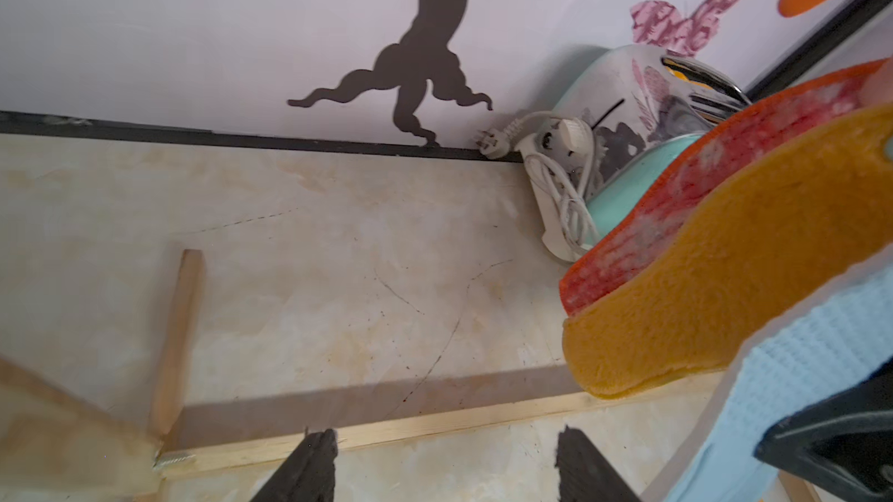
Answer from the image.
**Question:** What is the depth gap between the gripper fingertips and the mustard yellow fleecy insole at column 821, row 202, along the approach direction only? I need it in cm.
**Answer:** 5.9 centimeters.

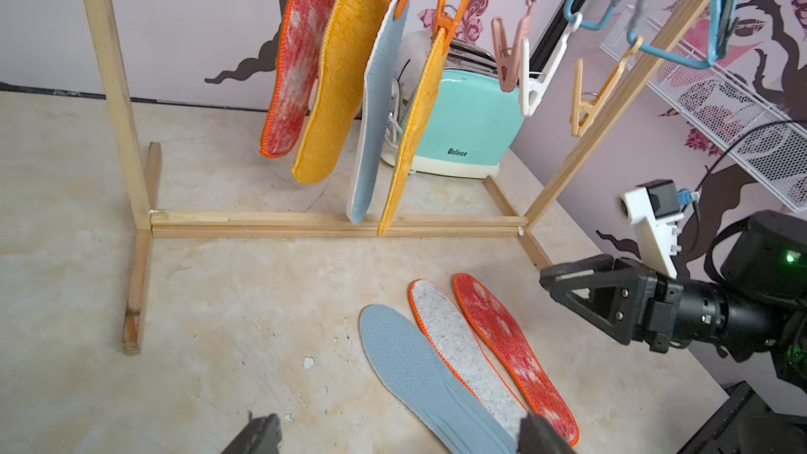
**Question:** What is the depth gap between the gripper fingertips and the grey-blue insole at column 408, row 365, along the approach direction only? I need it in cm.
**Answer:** 25.7 centimeters.

